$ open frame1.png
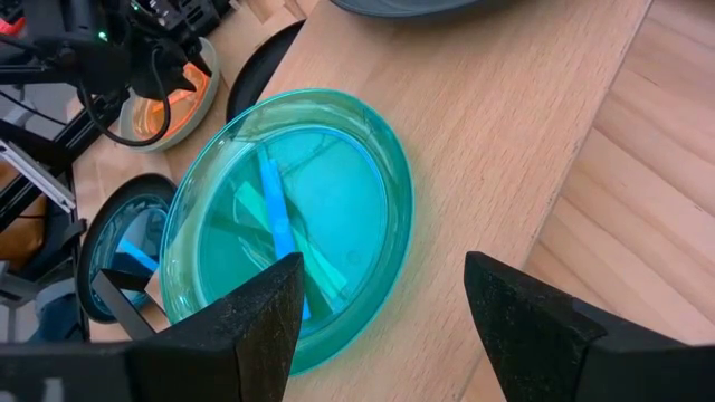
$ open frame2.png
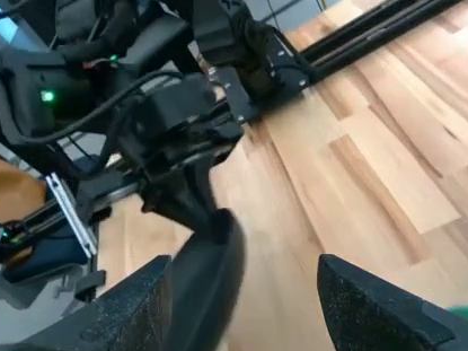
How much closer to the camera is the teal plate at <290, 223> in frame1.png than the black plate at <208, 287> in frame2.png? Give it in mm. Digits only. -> 76
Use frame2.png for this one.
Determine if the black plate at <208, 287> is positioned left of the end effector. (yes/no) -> yes
